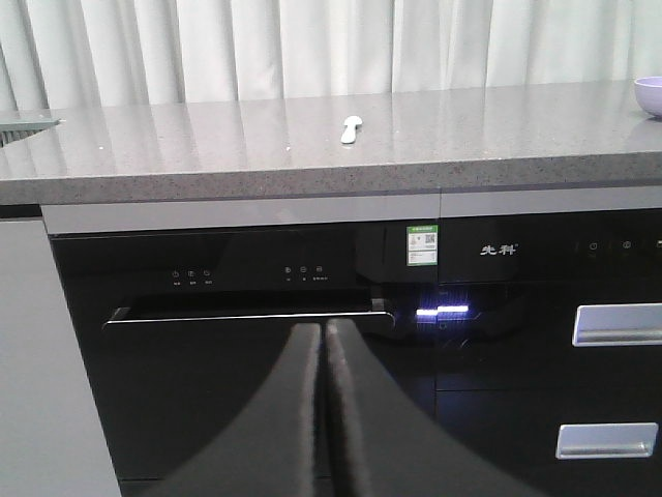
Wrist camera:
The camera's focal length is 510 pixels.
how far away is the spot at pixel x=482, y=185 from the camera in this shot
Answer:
About 706 mm.
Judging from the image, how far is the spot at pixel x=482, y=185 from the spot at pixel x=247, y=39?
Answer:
About 785 mm.
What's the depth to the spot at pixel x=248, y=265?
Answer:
About 785 mm.
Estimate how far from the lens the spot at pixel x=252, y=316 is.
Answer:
About 789 mm.
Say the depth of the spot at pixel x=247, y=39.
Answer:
About 1253 mm.
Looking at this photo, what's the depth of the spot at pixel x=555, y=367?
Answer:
About 835 mm.
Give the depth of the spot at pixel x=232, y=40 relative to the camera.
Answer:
About 1264 mm.
